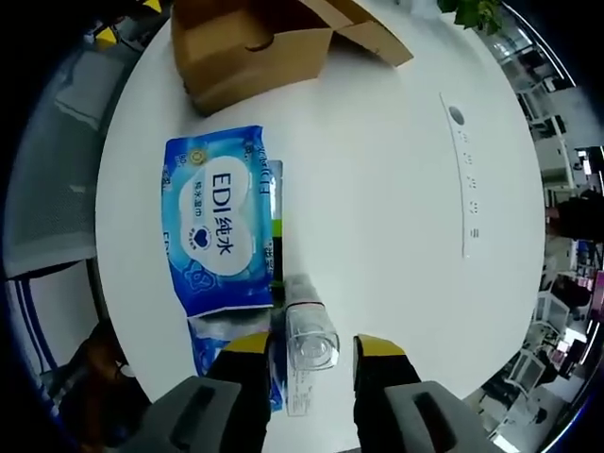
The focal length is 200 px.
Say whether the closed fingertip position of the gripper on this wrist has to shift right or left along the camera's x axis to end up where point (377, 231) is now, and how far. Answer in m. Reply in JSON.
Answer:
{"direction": "right", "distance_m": 0.067}

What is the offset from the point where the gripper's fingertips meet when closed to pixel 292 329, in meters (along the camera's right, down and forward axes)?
(-0.021, -0.008, -0.028)

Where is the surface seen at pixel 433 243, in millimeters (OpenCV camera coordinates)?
(168, 3, 236)

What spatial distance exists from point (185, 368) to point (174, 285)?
0.477 ft

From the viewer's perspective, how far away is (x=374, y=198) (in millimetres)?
218

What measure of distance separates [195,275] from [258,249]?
6.8 centimetres

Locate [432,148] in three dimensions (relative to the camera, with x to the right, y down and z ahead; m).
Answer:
(0.176, -0.135, 0.227)

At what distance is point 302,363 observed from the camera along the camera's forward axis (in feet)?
0.285

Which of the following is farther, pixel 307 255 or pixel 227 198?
pixel 307 255

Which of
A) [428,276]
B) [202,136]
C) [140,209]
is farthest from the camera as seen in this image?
[428,276]

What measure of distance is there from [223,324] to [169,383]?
20.4 cm

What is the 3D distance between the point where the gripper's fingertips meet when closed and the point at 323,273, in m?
0.091

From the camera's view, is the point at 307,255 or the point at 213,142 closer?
the point at 213,142

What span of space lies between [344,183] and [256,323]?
0.171 meters

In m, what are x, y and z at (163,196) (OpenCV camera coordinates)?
(-0.150, -0.046, 0.160)

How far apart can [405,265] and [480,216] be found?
7.50 inches

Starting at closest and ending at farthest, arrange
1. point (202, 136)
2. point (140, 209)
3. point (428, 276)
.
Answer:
1. point (202, 136)
2. point (140, 209)
3. point (428, 276)

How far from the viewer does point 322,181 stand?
8.20 inches

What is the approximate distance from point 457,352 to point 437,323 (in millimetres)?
129

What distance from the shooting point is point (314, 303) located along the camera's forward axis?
0.124m

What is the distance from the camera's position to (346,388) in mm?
235

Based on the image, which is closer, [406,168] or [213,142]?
[213,142]

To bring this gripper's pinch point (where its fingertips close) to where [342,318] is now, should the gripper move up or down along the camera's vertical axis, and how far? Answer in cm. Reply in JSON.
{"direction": "down", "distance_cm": 3.6}

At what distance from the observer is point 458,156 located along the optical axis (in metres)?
0.235

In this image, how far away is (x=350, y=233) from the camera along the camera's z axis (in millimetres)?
217

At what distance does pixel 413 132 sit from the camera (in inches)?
8.68

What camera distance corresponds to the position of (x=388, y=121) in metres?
0.214
